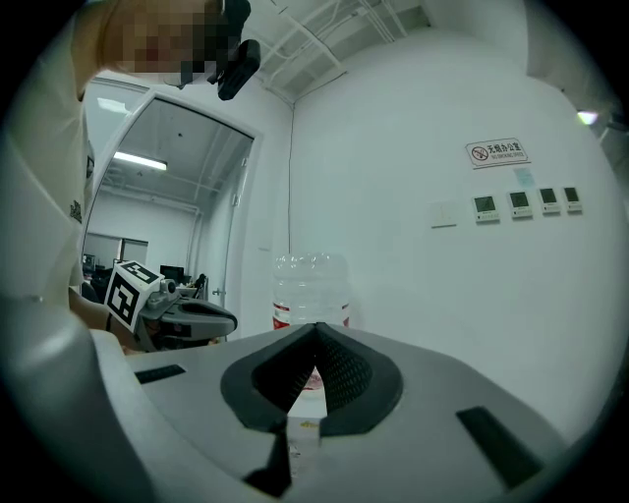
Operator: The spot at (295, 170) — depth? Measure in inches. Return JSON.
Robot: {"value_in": 38.2}
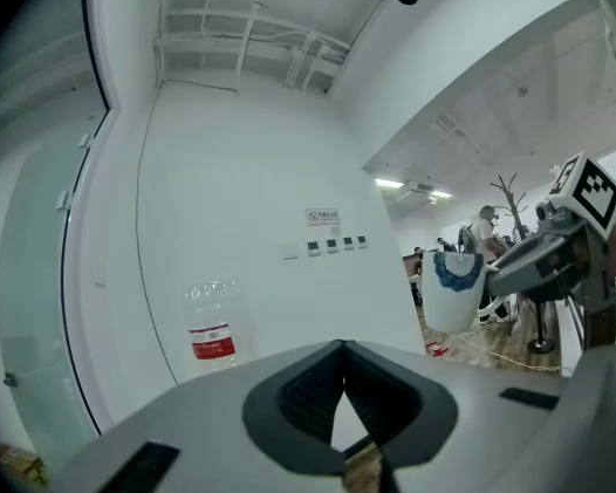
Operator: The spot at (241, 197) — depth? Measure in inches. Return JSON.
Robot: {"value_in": 39.2}
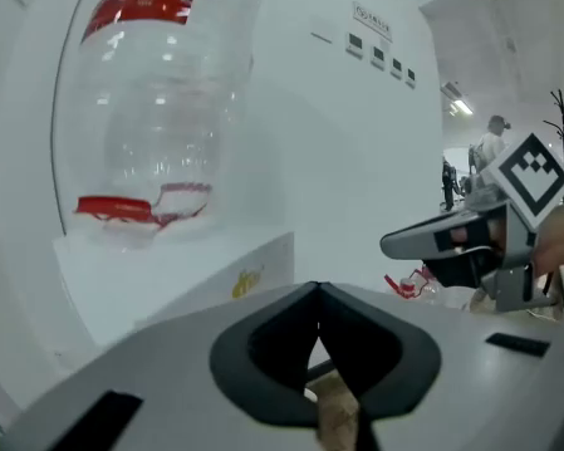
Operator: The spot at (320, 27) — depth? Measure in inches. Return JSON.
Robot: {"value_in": 16.6}
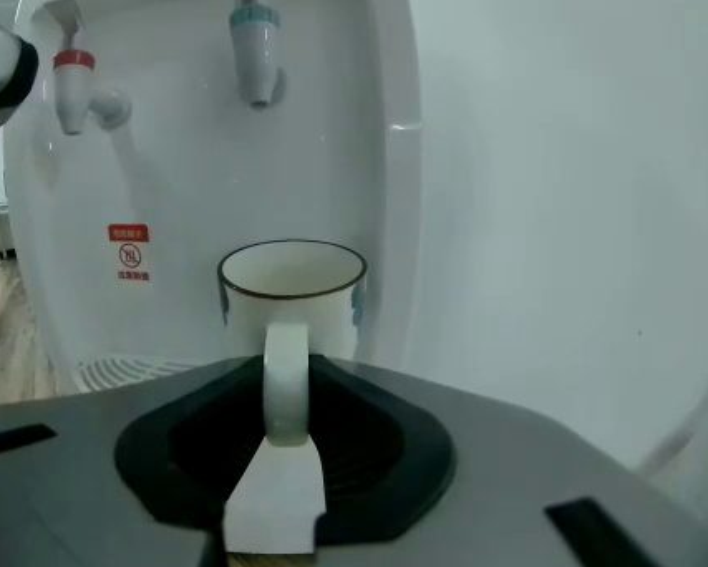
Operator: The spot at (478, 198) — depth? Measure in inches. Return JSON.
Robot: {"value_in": 9.1}
